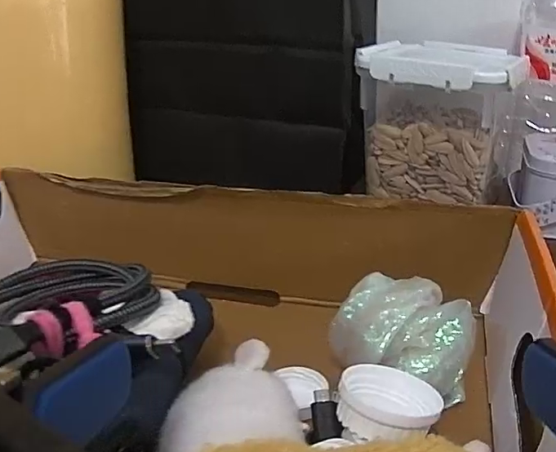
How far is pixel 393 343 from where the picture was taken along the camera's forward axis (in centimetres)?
24.1

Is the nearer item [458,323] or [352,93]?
[458,323]

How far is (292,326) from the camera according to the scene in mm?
332

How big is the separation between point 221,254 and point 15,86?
0.203 m

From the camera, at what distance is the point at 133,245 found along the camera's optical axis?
36.4cm

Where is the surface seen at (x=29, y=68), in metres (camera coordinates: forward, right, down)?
(0.401, -0.180, -0.111)

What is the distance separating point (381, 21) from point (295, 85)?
135 millimetres

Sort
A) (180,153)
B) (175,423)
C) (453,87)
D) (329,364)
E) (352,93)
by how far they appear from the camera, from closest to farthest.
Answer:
(175,423), (329,364), (453,87), (352,93), (180,153)

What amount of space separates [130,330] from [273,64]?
308mm

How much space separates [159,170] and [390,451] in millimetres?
425

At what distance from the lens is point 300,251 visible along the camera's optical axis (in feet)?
1.097

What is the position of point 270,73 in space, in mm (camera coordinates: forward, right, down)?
(479, -7, -122)

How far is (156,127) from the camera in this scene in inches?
21.21

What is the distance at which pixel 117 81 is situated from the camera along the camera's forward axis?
0.455 m

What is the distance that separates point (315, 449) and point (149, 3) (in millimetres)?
439

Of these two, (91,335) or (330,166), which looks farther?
(330,166)

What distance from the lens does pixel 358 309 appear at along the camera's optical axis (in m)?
0.259

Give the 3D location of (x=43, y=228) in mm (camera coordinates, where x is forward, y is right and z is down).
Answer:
(378, -154, 2)

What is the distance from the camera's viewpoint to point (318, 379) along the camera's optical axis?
0.839ft

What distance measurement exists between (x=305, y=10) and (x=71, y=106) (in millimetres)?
192

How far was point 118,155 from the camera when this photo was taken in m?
0.473

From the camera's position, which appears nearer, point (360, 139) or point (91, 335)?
point (91, 335)

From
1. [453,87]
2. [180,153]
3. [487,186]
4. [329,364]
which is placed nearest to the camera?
[329,364]
